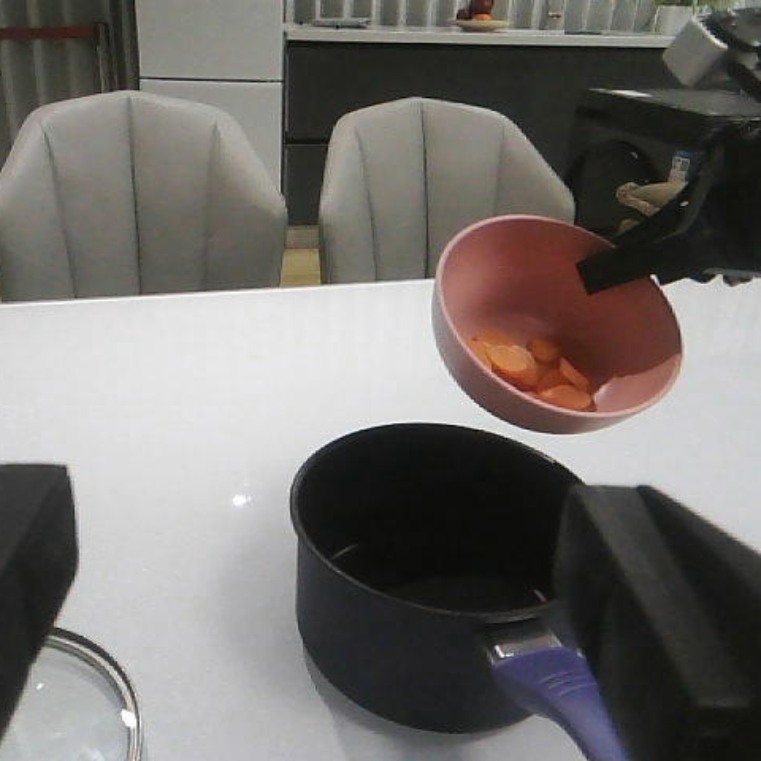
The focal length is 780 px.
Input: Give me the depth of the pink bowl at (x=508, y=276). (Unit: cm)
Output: approximately 45.6cm
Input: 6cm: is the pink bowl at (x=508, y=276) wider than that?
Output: yes
